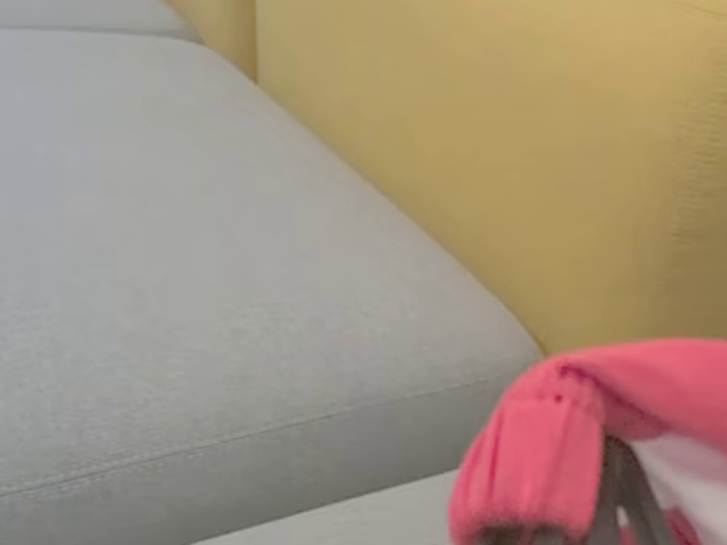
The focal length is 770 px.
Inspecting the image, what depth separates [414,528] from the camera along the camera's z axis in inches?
17.91

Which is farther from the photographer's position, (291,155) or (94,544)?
(291,155)

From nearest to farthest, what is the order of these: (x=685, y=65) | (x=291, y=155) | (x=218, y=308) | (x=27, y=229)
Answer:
(x=685, y=65)
(x=218, y=308)
(x=27, y=229)
(x=291, y=155)

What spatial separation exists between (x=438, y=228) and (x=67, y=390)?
50.2 centimetres

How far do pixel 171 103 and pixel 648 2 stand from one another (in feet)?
2.302

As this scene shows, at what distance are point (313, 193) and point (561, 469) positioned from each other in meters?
0.876

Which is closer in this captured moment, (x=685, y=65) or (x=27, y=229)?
(x=685, y=65)

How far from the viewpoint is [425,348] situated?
68.6 centimetres

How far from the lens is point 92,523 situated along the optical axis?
0.554m

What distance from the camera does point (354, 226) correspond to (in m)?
0.885

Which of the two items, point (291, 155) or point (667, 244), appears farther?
point (291, 155)

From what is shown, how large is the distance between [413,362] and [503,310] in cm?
15.4

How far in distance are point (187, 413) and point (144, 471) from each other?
0.165 ft

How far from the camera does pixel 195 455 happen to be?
0.583m

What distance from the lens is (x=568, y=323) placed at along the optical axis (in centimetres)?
75.2

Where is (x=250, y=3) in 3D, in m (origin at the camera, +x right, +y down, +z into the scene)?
(-0.192, -0.487, 1.603)

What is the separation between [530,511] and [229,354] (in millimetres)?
576

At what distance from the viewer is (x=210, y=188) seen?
2.957 feet

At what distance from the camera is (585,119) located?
704 millimetres

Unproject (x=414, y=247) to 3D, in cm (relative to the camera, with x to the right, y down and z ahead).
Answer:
(5.7, -2.7, 87.5)

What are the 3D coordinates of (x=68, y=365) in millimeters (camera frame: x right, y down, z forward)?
(-206, 70, 618)

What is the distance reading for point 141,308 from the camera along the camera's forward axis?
67.9cm

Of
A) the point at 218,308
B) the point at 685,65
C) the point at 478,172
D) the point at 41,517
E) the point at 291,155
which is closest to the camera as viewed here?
the point at 41,517
